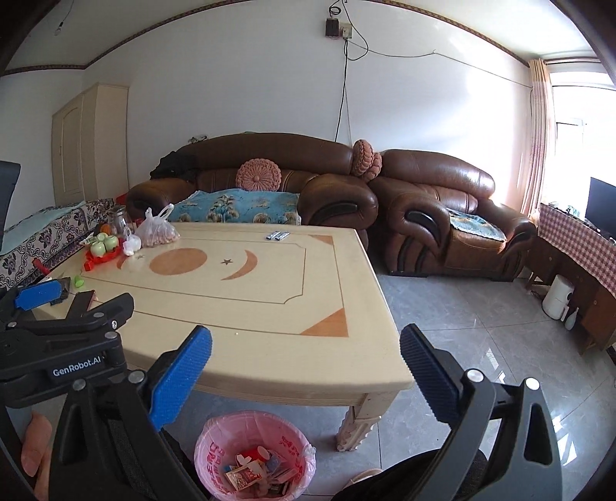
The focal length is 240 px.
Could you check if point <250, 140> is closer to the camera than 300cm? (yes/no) Yes.
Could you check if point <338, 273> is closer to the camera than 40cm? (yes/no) No.
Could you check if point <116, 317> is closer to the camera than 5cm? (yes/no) No.
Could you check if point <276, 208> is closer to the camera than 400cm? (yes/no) Yes.
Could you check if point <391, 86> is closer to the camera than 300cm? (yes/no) Yes.
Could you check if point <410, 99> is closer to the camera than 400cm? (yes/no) Yes.
